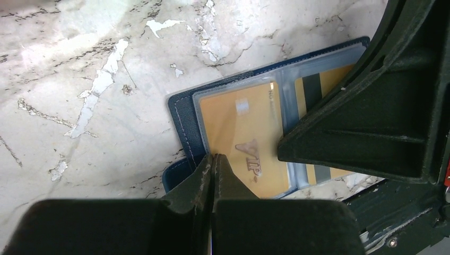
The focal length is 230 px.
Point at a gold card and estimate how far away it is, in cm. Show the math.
Position in the image: (241, 112)
Edge pixels: (210, 152), (281, 137)
Apparent size = sqrt((281 - 210)^2 + (152 - 137)^2) = 73 px
Actual size: about 5.1 cm
Distance = focal length * actual size / apparent size = 230 * 5.1 / 73 = 16.1 cm
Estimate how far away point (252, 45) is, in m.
0.149
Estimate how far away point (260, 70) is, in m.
0.154
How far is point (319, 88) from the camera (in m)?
0.163
